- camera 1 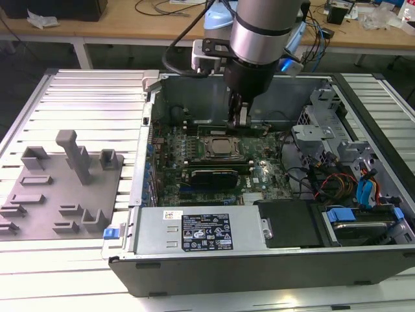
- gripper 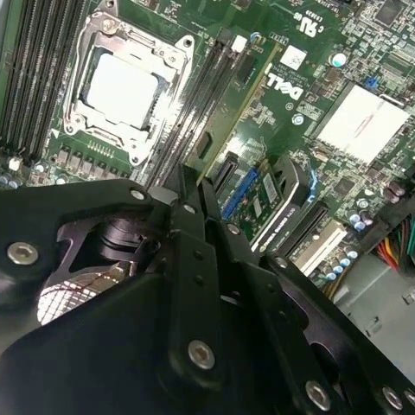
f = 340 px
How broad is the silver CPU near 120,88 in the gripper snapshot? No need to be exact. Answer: 2in
